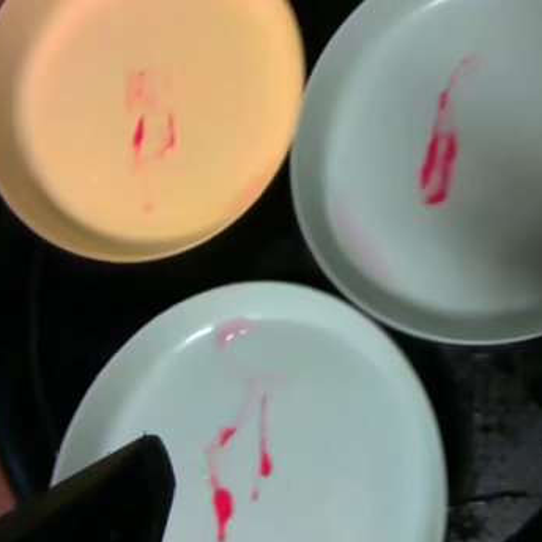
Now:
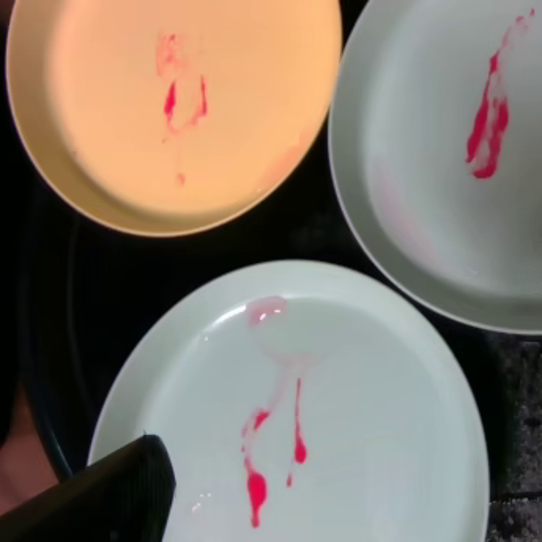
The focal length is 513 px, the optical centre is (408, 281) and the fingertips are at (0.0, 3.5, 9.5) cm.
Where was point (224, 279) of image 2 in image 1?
[191, 301]
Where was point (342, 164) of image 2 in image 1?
[304, 192]
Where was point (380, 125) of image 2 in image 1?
[340, 157]
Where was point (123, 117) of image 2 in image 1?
[91, 148]
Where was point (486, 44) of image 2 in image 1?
[435, 84]
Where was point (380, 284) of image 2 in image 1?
[342, 304]
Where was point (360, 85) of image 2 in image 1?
[321, 120]
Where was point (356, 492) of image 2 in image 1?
[321, 503]
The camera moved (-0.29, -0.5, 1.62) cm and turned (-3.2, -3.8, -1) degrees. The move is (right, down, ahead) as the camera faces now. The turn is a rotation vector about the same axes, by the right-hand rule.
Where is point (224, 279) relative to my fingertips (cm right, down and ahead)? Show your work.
Same point in image 1: (191, 301)
Lens distortion: small
Corrected for the turn = (191, 301) rotated by (3.2, 3.8, 1) degrees = (230, 269)
Shift in y = 269 - 279 = -10 px
Pixels from centre = 269 - 281 = -12 px
Depth = (focal length × move down - pixels from centre × move ahead) / shift = (513 × (-0.5) - (-12) × 1.62) / (-10) = (-256.5 - (-19.44)) / (-10) = -237.06 / (-10) = 23.7 cm
Right of the camera = (x - centre x) × depth / focal length = (224 - 408) × 23.7 / 513 = -8.5 cm
Down from the camera = (y - centre y) × depth / focal length = (279 - 281) × 23.7 / 513 = -0.1 cm
Offset = (right, down, depth) - fingertips = (-8.5, -0.1, 23.7) - (0.0, 3.5, 9.5) = (-8.5, -3.6, 14.2) cm
If I closed now, would that point be between the fingertips? no
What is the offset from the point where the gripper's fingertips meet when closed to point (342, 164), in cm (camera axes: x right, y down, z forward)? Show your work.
Same point in image 1: (304, 192)
Lens distortion: small
Corrected for the turn = (304, 192) rotated by (3.2, 3.8, 1) degrees = (340, 162)
Shift in x = 340 - 342 = -2 px, too small to triangulate
Depth by eye ≈ 22.9 cm
Right of the camera = (x - centre x) × depth / focal length = (342 - 408) × 22.9 / 513 = -2.9 cm
Down from the camera = (y - centre y) × depth / focal length = (164 - 281) × 22.9 / 513 = -5.2 cm
Offset = (right, down, depth) - fingertips = (-2.9, -5.2, 22.9) - (0.0, 3.5, 9.5) = (-2.9, -8.7, 13.4) cm
If I closed now, would that point be between the fingertips? no
